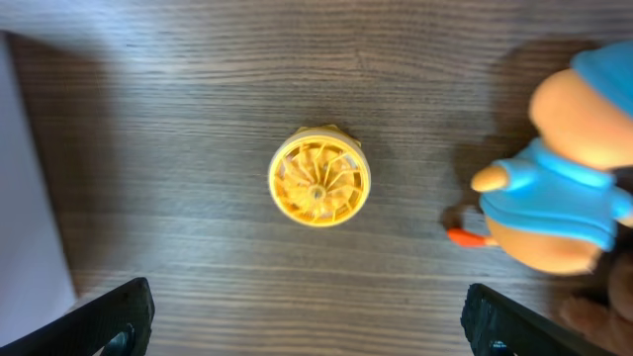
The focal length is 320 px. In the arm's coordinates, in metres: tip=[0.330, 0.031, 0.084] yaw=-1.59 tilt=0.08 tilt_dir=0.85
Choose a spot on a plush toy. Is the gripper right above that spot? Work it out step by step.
Plush toy: at (555, 203)
Spot straight below the gripper: (323, 194)
Offset right in the image ≈ 0.100 m
Offset up in the image ≈ 0.008 m, after correcting for the viewing angle (in raw pixels, the point is below the landing spot)
Image right, in the arm's axes = (cos(yaw), sin(yaw)) = (cos(-1.59), sin(-1.59)) = (-0.019, -1.000)
Image up, in the arm's axes = (-sin(yaw), cos(yaw)) = (1.000, -0.019)
Move = offset right × image right + offset up × image up = 0.100 × (-0.019, -1.000) + 0.008 × (1.000, -0.019) = (0.006, -0.100) m
New position = tip + move = (0.330, 0.031) + (0.006, -0.100) = (0.336, -0.069) m
Distance to move = √(0.006² + (-0.100)²) = 0.100 m
Lined up (within 0.02 m)? 0.100 ≥ 0.02, so no
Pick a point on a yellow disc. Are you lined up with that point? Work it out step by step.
Yellow disc: at (319, 176)
Spot straight below the gripper: (323, 194)
Offset right in the image ≈ -0.002 m
Offset up in the image ≈ 0.010 m
Image right, in the arm's axes = (cos(yaw), sin(yaw)) = (cos(-1.59), sin(-1.59)) = (-0.019, -1.000)
Image up, in the arm's axes = (-sin(yaw), cos(yaw)) = (1.000, -0.019)
Move = offset right × image right + offset up × image up = -0.002 × (-0.019, -1.000) + 0.010 × (1.000, -0.019) = (0.010, 0.002) m
New position = tip + move = (0.330, 0.031) + (0.010, 0.002) = (0.340, 0.033) m
Distance to move = √(0.010² + 0.002²) = 0.010 m
Lined up (within 0.02 m)? 0.010 < 0.02, so yes
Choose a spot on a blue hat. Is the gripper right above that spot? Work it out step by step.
Blue hat: at (603, 65)
Spot straight below the gripper: (323, 194)
Offset right in the image ≈ 0.107 m
Offset up in the image ≈ 0.063 m
Image right, in the arm's axes = (cos(yaw), sin(yaw)) = (cos(-1.59), sin(-1.59)) = (-0.019, -1.000)
Image up, in the arm's axes = (-sin(yaw), cos(yaw)) = (1.000, -0.019)
Move = offset right × image right + offset up × image up = 0.107 × (-0.019, -1.000) + 0.063 × (1.000, -0.019) = (0.061, -0.108) m
New position = tip + move = (0.330, 0.031) + (0.061, -0.108) = (0.391, -0.077) m
Distance to move = √(0.061² + (-0.108)²) = 0.124 m
Lined up (within 0.02 m)? 0.124 ≥ 0.02, so no
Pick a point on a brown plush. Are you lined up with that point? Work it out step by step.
Brown plush: at (603, 322)
Spot straight below the gripper: (323, 194)
Offset right in the image ≈ 0.164 m
Offset up in the image ≈ -0.078 m
Image right, in the arm's axes = (cos(yaw), sin(yaw)) = (cos(-1.59), sin(-1.59)) = (-0.019, -1.000)
Image up, in the arm's axes = (-sin(yaw), cos(yaw)) = (1.000, -0.019)
Move = offset right × image right + offset up × image up = 0.164 × (-0.019, -1.000) + (-0.078) × (1.000, -0.019) = (-0.081, -0.163) m
New position = tip + move = (0.330, 0.031) + (-0.081, -0.163) = (0.249, -0.132) m
Distance to move = √((-0.081)² + (-0.163)²) = 0.182 m
Lined up (within 0.02 m)? 0.182 ≥ 0.02, so no
